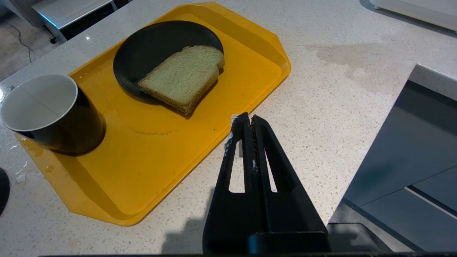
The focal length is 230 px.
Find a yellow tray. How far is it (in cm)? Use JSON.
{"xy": [160, 160], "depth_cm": 34.6}
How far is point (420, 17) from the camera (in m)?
0.473
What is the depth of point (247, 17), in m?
0.513
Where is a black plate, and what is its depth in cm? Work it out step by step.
Position in the image: (142, 53)
Endpoints: (119, 84), (202, 25)
Size in pixels = sqrt((202 - 119)^2 + (84 - 25)^2) = 102 px
True size: about 19.9 cm
Depth = focal length * true size / size in pixels = 230 * 19.9 / 102 = 44.9 cm
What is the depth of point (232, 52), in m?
0.457
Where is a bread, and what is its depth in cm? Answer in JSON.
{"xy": [181, 77], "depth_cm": 37.9}
